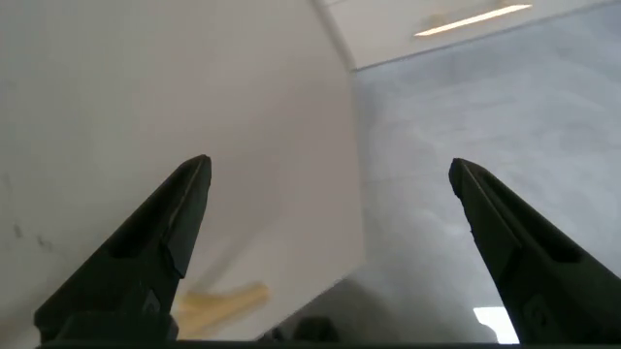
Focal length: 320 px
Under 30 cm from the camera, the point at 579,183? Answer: No
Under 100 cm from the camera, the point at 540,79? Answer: Yes
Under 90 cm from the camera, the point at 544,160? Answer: Yes
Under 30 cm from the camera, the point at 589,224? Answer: No
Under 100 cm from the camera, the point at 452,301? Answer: Yes
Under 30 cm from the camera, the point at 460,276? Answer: No
